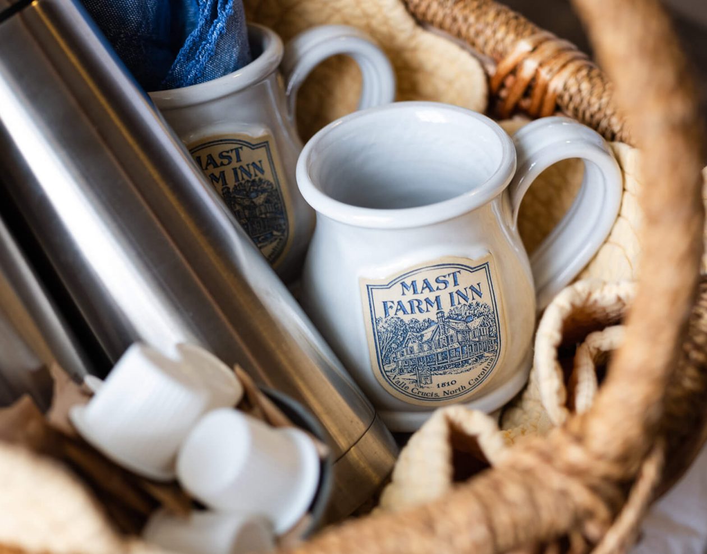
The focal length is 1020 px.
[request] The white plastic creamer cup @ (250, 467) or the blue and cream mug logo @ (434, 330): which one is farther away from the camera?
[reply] The blue and cream mug logo.
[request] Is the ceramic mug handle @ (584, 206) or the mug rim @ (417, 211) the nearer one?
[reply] The mug rim.
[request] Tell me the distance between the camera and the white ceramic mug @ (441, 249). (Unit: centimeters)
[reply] About 36.7cm.
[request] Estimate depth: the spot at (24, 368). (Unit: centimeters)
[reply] About 34.7cm.
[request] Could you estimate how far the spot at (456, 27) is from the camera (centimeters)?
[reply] About 48.8cm.
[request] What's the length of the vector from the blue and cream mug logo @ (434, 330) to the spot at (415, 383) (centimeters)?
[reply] About 2.5cm.
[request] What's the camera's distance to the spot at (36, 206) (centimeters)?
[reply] About 34.7cm.
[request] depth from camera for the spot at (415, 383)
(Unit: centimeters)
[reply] About 39.0cm.
